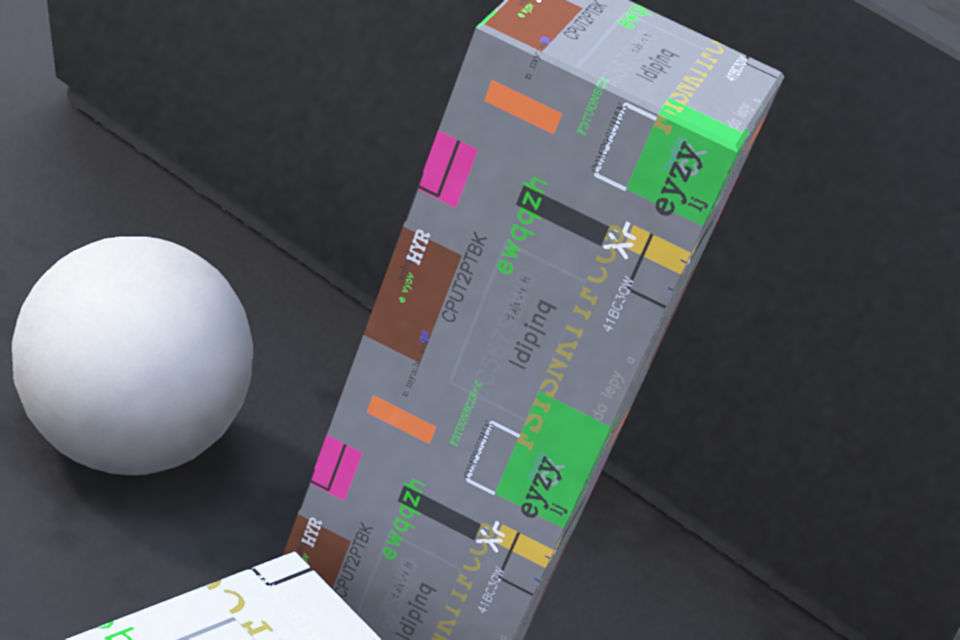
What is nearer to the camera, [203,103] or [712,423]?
[712,423]

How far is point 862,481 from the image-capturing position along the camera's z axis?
1.629 ft

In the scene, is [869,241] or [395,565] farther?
[869,241]

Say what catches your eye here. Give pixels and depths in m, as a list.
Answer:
- ball (132,355): 0.467 m

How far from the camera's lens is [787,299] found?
472mm

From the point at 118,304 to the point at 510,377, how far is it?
0.136 m

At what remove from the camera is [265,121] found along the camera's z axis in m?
0.568

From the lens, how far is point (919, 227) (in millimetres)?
430

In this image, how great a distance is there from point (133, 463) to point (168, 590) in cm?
3.1

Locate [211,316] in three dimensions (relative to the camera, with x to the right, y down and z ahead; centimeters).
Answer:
(-6.2, -0.1, 47.8)

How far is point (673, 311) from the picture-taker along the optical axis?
0.385 meters

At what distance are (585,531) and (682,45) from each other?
0.213 m

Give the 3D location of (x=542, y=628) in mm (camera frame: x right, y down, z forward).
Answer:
(15, 75, 508)

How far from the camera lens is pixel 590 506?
21.83 inches

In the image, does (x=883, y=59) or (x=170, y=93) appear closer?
(x=883, y=59)

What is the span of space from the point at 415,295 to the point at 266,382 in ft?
0.633

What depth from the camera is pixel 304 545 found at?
399 millimetres

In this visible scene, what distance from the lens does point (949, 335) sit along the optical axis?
444 millimetres
